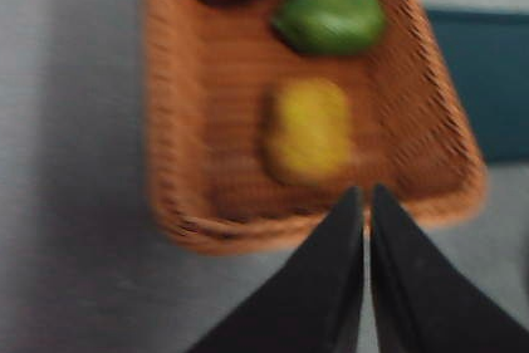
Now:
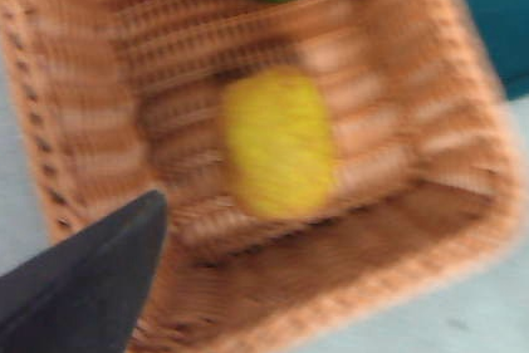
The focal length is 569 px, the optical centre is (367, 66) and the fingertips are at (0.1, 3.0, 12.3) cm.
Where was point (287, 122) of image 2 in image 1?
[325, 104]
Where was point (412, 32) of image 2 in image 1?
[409, 87]
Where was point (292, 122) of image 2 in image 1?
[328, 105]
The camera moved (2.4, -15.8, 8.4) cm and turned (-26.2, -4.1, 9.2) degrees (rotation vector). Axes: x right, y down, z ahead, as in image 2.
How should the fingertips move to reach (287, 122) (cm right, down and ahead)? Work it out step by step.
In image 1: (325, 104)
Lens distortion: small
With the camera's turn undone = (325, 104) rotated by (26.2, 4.1, -9.2) degrees = (350, -163)
Disparity in y = -163 − 122 = -285 px
Pixels from centre = -163 − 66 = -229 px
Depth = (focal length × move down − pixels from centre × move ahead) ÷ disparity = (569 × (-15.8) − (-229) × 8.4) ÷ (-285) = (-8990.2 − (-1923.6)) ÷ (-285) = -7066.6 ÷ (-285) = 24.8 cm
Right of the camera = (x − centre x) × depth ÷ focal length = (287 − 367) × 24.8 ÷ 569 = -3.5 cm
Down from the camera = (y − centre y) × depth ÷ focal length = (122 − 66) × 24.8 ÷ 569 = 2.4 cm
Offset = (right, down, depth) − fingertips = (-3.5, 2.4, 24.8) − (0.1, 3.0, 12.3) = (-3.6, -0.6, 12.5) cm
Between the fingers? no
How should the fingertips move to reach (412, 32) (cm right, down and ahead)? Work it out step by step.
In image 1: (409, 87)
Lens distortion: small
With the camera's turn undone = (409, 87) rotated by (26.2, 4.1, -9.2) degrees = (437, -200)
Disparity in y = -200 − 32 = -232 px
Pixels from centre = -200 − 66 = -266 px
Depth = (focal length × move down − pixels from centre × move ahead) ÷ disparity = (569 × (-15.8) − (-266) × 8.4) ÷ (-232) = (-8990.2 − (-2234.4)) ÷ (-232) = -6755.8 ÷ (-232) = 29.1 cm
Right of the camera = (x − centre x) × depth ÷ focal length = (412 − 367) × 29.1 ÷ 569 = 2.3 cm
Down from the camera = (y − centre y) × depth ÷ focal length = (32 − 66) × 29.1 ÷ 569 = -1.7 cm
Offset = (right, down, depth) − fingertips = (2.3, -1.7, 29.1) − (0.1, 3.0, 12.3) = (2.2, -4.7, 16.8) cm
Between the fingers? no
